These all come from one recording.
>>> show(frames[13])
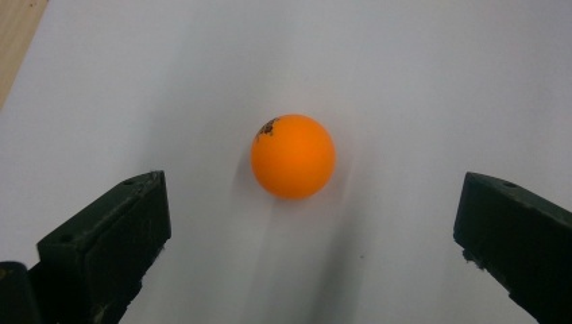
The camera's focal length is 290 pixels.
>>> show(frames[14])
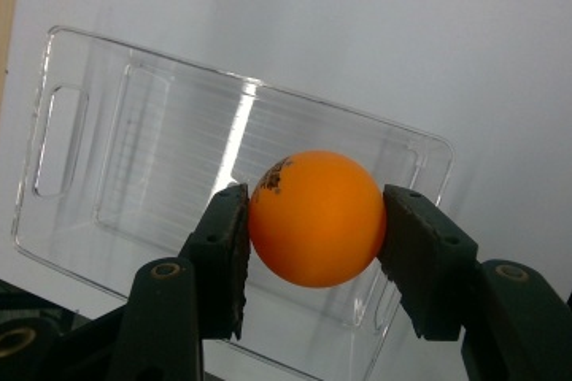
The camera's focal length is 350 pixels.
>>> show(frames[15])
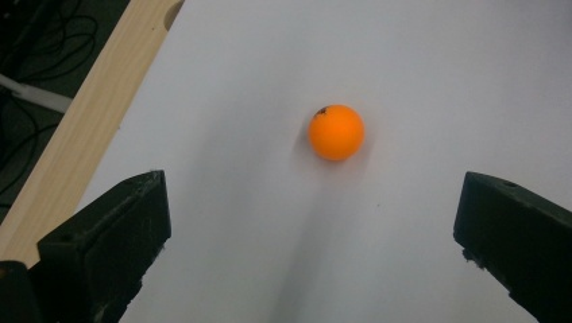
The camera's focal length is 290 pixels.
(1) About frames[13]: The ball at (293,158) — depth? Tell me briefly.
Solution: 12.5 centimeters, roughly.
